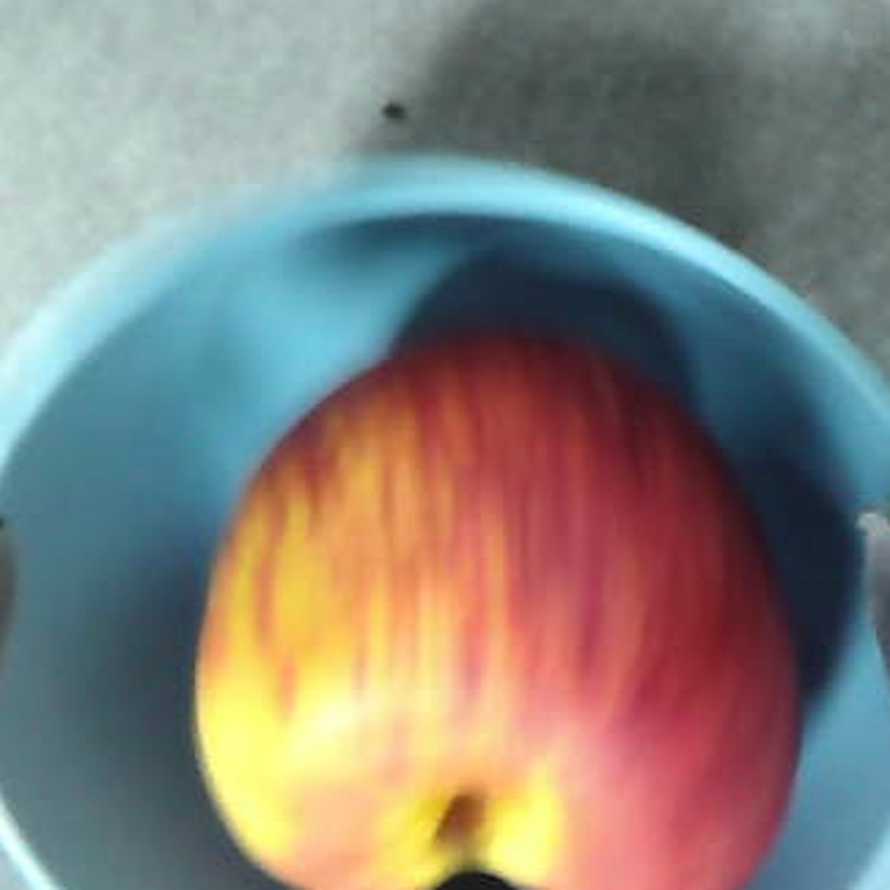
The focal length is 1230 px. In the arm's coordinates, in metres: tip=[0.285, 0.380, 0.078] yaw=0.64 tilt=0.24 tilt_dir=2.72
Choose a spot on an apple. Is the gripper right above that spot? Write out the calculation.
Apple: pixel (495, 644)
Going straight down, the gripper lands at: (457, 551)
Offset right in the picture ~ 0.004 m
Offset up in the picture ~ -0.009 m
Picture right, in the arm's axes = (cos(yaw), sin(yaw)) = (cos(0.64), sin(0.64)) = (0.802, 0.597)
Picture up, in the arm's axes = (-sin(yaw), cos(yaw)) = (-0.597, 0.802)
Move = offset right * picture right + offset up * picture up = 0.004 * (0.802, 0.597) + (-0.009) * (-0.597, 0.802) = (0.009, -0.005) m
Target = tip + move = (0.285, 0.380) + (0.009, -0.005) = (0.294, 0.375) m
Distance to move = sqrt(0.009**2 + (-0.005)**2) = 0.010 m
Lined up (within 0.02 m)? 0.010 < 0.02, so yes
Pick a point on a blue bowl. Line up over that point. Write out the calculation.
Blue bowl: pixel (116, 438)
Going straight down, the gripper lands at: (457, 551)
Offset right in the picture ~ -0.050 m
Offset up in the picture ~ 0.003 m
Picture right, in the arm's axes = (cos(yaw), sin(yaw)) = (cos(0.64), sin(0.64)) = (0.802, 0.597)
Picture up, in the arm's axes = (-sin(yaw), cos(yaw)) = (-0.597, 0.802)
Move = offset right * picture right + offset up * picture up = -0.050 * (0.802, 0.597) + 0.003 * (-0.597, 0.802) = (-0.042, -0.027) m
Target = tip + move = (0.285, 0.380) + (-0.042, -0.027) = (0.243, 0.353) m
Distance to move = sqrt((-0.042)**2 + (-0.027)**2) = 0.050 m
Already lined up (within 0.02 m)? 0.050 >= 0.02, so no
